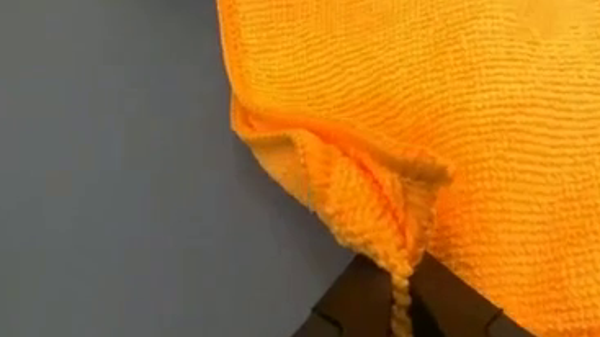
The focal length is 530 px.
distance point (131, 292) to point (162, 98) (metres) ... 0.061
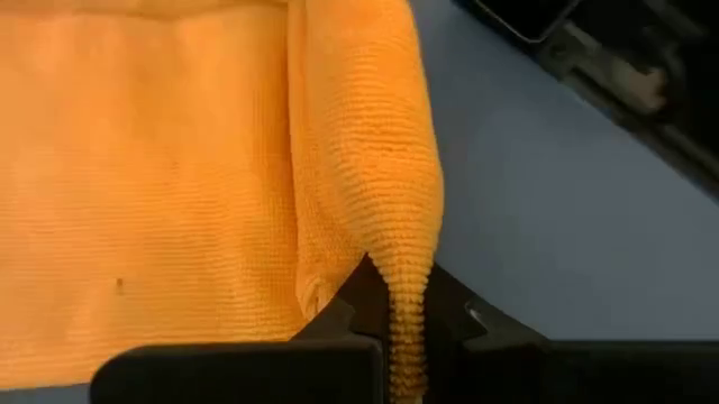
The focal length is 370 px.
distance point (558, 117) to point (209, 291) (metres) ... 0.157
